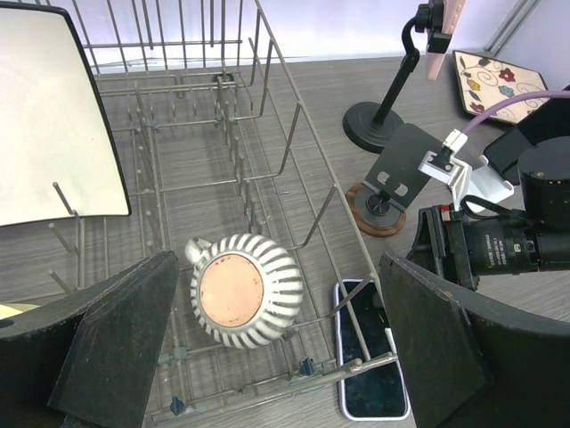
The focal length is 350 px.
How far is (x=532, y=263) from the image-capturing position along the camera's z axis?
30.0 cm

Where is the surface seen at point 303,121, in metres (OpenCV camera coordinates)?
(0.029, -0.157, 0.584)

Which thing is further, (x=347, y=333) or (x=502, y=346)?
(x=347, y=333)

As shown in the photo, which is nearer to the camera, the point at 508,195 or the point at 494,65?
the point at 508,195

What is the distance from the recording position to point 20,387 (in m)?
0.060

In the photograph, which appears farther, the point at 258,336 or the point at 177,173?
the point at 177,173

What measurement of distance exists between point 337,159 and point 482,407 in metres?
0.497

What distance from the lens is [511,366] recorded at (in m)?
0.064

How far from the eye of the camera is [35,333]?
63mm

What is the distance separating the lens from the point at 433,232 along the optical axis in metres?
0.329

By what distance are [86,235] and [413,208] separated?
1.469 feet

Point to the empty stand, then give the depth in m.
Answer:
(392, 173), 0.443 m

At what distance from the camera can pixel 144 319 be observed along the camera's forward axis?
0.113 metres

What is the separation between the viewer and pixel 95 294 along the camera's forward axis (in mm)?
93

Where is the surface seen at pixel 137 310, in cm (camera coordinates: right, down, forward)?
(-4.6, 2.9, 10.7)

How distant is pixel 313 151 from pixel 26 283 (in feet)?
1.342

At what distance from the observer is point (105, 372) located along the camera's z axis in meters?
0.088

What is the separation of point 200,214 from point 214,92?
23.9cm
